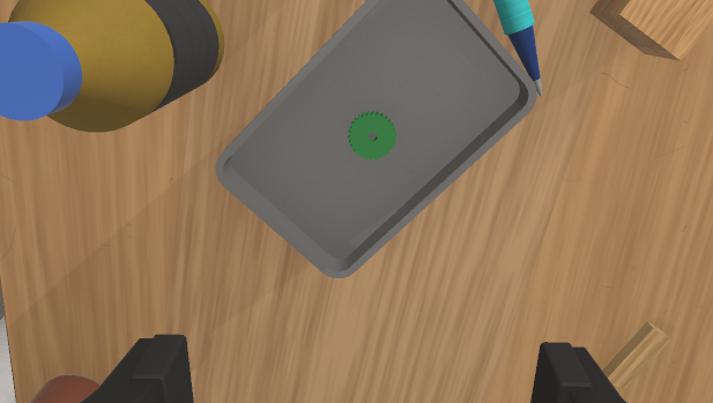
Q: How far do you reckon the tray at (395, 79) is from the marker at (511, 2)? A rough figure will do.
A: approximately 8 centimeters
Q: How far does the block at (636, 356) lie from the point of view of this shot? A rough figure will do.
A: approximately 40 centimeters
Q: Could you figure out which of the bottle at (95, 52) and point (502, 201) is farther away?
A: point (502, 201)
